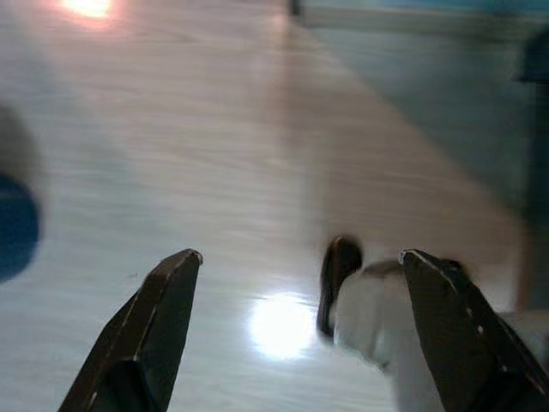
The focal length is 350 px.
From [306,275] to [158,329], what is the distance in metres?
0.601

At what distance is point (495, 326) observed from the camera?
73mm

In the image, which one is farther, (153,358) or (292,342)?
(292,342)

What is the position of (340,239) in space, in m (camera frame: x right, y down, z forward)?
(0.117, 0.065, 0.655)

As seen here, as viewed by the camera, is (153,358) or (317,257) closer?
(153,358)

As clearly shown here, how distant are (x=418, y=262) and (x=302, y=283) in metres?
0.573

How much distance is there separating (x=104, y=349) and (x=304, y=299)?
61.9cm

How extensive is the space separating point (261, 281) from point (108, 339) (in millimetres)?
604

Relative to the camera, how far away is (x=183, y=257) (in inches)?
3.95

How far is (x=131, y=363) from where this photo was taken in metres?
0.066

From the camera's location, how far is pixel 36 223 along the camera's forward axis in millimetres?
720

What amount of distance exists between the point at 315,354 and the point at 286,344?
5.9cm

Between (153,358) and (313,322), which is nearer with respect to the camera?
(153,358)

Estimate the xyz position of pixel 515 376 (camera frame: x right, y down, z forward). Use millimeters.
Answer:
(44, 32, 64)

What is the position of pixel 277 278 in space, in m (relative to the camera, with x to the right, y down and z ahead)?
(0.000, 0.139, 0.662)

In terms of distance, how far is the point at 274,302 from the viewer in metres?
0.663

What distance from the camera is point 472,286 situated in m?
0.083

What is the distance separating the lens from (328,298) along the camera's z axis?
58.9cm

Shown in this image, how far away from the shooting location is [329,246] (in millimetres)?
657

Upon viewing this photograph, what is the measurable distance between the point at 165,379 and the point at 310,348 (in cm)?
63.9

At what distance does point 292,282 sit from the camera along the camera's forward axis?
662 millimetres
